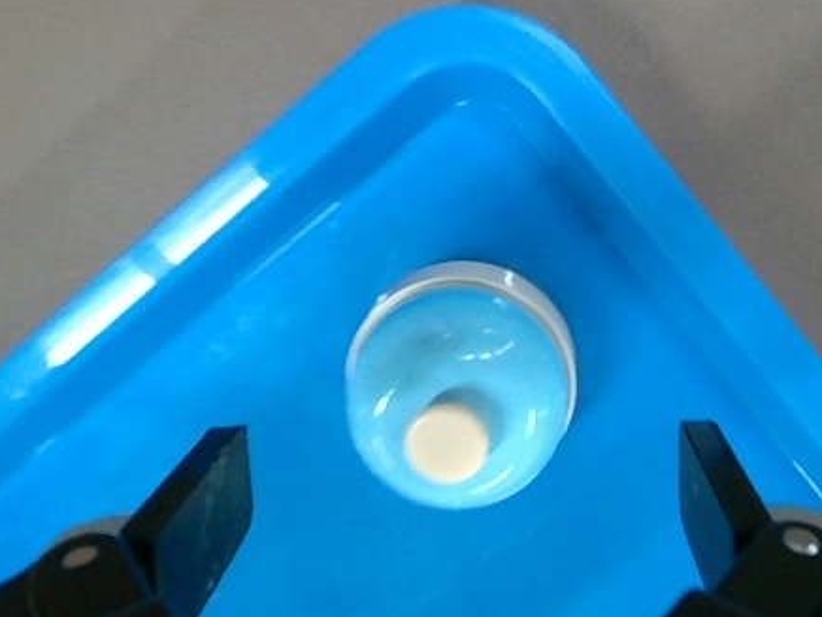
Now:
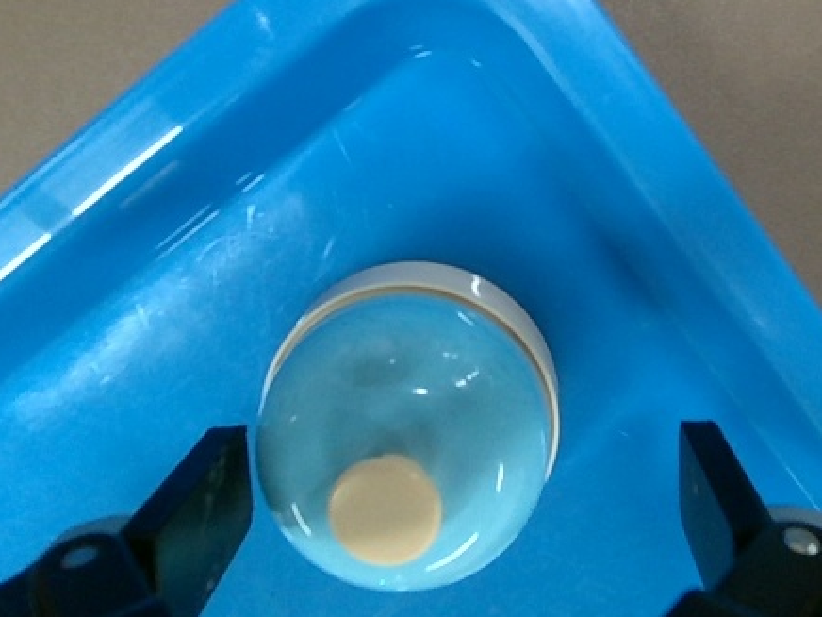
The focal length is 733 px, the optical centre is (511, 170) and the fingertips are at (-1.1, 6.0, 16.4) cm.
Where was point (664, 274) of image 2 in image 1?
[654, 270]
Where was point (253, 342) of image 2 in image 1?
[338, 326]
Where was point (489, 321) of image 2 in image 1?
[518, 305]
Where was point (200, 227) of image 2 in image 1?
[291, 244]
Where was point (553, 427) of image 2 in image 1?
[571, 385]
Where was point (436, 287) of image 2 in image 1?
[478, 280]
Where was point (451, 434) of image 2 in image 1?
[492, 388]
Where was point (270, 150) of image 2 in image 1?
[344, 183]
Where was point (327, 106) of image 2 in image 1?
[387, 147]
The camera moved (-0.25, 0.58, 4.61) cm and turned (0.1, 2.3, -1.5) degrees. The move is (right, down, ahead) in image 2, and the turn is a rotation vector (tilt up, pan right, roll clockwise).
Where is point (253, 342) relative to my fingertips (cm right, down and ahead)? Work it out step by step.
Same point in image 1: (338, 326)
Lens distortion: small
With the camera's turn undone = (338, 326) rotated by (-0.1, -2.3, 1.5) degrees = (302, 324)
Disparity in x = 302 - 253 = 49 px
Pixels from centre = 302 - 511 = -209 px
Depth = (focal length · move right - pixels from centre · move ahead) / disparity = (733 · (-0.25) - (-209) · 4.61) / 49 = (-183.25 - (-963.49)) / 49 = 780.24 / 49 = 15.9 cm
Right of the camera = (x - centre x) · depth / focal length = (253 - 511) · 15.9 / 733 = -5.6 cm
Down from the camera = (y - centre y) · depth / focal length = (342 - 170) · 15.9 / 733 = 3.7 cm
From the fingertips = (right, down, depth) - fingertips = (-5.6, 3.7, 15.9) - (-1.1, 6.0, 16.4) = (-4.5, -2.3, -0.5) cm
Between the fingers? no
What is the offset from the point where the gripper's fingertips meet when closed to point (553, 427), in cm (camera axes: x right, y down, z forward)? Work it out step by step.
Same point in image 1: (571, 385)
Lens distortion: small
With the camera's turn undone = (571, 385) rotated by (-0.1, -2.3, 1.5) degrees = (536, 387)
Disparity in y = 387 - 427 = -40 px
Pixels from centre = 387 - 170 = 217 px
Depth = (focal length · move down - pixels from centre · move ahead) / disparity = (733 · 0.58 - 217 · 4.61) / (-40) = (425.14 - 1000.37) / (-40) = -575.23 / (-40) = 14.4 cm
Right of the camera = (x - centre x) · depth / focal length = (553 - 511) · 14.4 / 733 = 0.8 cm
Down from the camera = (y - centre y) · depth / focal length = (427 - 170) · 14.4 / 733 = 5.0 cm
From the fingertips = (right, down, depth) - fingertips = (0.8, 5.0, 14.4) - (-1.1, 6.0, 16.4) = (1.9, -1.0, -2.0) cm
Between the fingers? maybe
